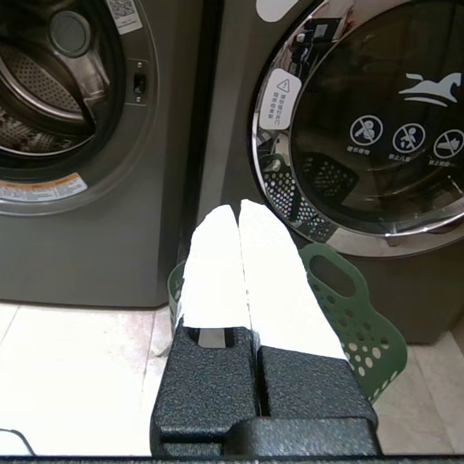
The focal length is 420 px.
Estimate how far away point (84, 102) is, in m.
1.258
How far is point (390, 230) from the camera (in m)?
0.830
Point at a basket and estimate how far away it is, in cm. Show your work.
Pixel: (356, 322)
Edges: (322, 245), (391, 381)
Size in the image = sqrt((391 - 322)**2 + (381 - 245)**2) = 153 px
True size ~ 26.1 cm
Depth = focal length * true size / size in the image = 420 * 26.1 / 153 = 71.6 cm
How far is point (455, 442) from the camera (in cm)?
90.2
